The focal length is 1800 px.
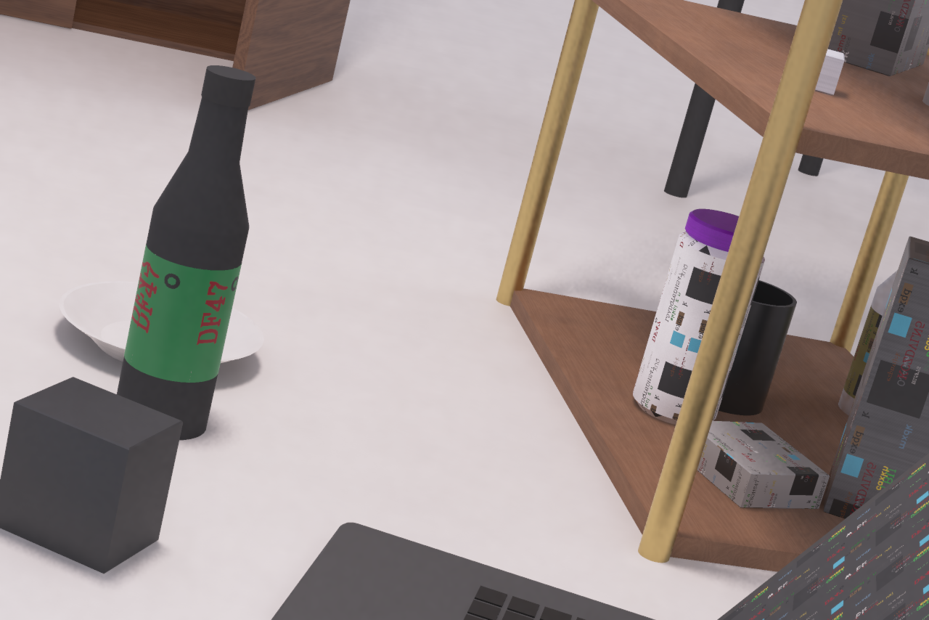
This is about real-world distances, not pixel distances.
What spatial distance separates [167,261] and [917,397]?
50.4cm

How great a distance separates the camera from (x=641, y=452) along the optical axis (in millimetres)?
1264

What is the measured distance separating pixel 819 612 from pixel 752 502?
314 mm

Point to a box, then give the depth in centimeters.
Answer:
(87,472), 94.1 centimeters

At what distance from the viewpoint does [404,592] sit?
98.7cm

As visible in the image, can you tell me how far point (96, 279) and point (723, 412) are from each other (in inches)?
19.27

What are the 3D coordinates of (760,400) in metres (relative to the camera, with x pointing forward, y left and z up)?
(1.395, -0.230, -0.070)

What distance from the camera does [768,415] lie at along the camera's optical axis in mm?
1404

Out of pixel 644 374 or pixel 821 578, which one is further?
pixel 644 374

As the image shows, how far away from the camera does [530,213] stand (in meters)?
1.528

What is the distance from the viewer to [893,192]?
1.583 m

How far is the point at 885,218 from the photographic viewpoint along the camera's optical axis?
1590 millimetres

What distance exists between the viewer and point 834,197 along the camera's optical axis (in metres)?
2.315

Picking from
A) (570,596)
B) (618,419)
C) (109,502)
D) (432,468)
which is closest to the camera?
(109,502)

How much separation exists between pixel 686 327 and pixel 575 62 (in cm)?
29.1

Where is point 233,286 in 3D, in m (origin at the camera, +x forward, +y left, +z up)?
(1.116, 0.143, 0.015)

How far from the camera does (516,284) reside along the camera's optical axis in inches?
60.98

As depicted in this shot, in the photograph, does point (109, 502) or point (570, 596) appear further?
point (570, 596)
